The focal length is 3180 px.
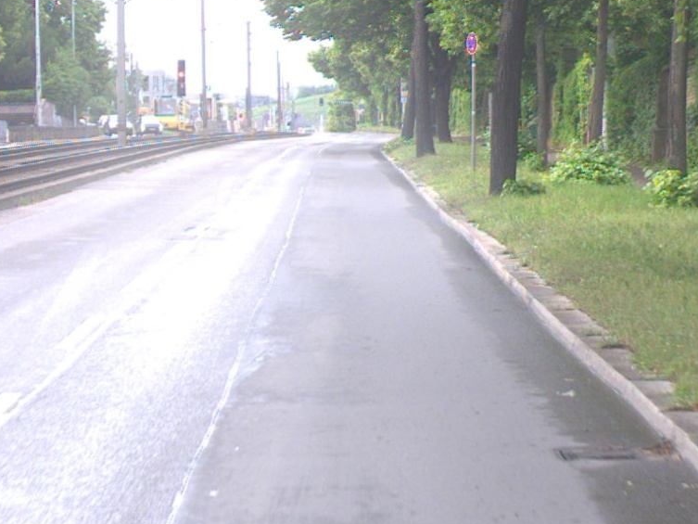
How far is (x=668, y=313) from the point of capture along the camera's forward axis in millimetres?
19759

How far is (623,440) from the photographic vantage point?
14.4 meters

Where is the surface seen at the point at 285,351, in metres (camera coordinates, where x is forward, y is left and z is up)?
(19.49, 0.39, -0.55)

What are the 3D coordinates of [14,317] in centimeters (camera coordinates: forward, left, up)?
(2145, 226, -37)

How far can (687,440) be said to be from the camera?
14054mm

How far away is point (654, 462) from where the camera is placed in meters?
13.3

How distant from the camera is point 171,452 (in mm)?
13599

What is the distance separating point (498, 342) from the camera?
66.2 feet

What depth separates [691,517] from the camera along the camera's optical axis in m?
11.5

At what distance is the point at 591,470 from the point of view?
13.1 meters

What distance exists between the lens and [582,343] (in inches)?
791
